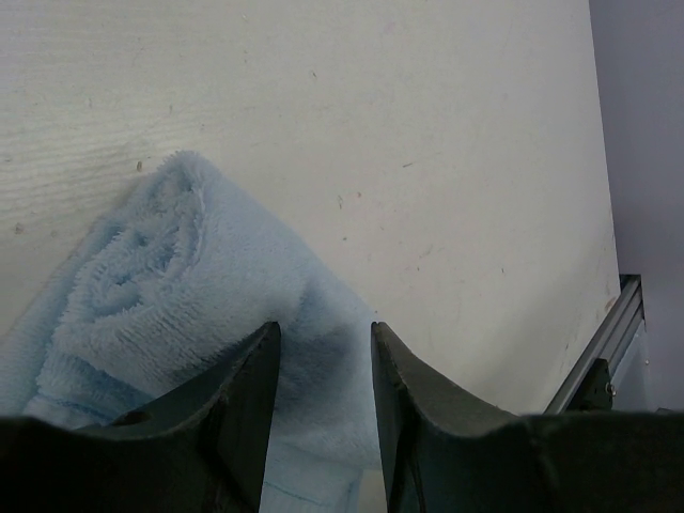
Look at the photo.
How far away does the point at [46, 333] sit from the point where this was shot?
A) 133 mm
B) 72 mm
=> A
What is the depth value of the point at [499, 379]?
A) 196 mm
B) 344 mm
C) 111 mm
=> B
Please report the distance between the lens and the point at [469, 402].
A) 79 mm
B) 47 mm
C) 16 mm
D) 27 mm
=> A
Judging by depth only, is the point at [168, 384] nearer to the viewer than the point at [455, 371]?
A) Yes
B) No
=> A
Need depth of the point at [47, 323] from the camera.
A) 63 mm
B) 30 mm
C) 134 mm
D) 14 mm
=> C
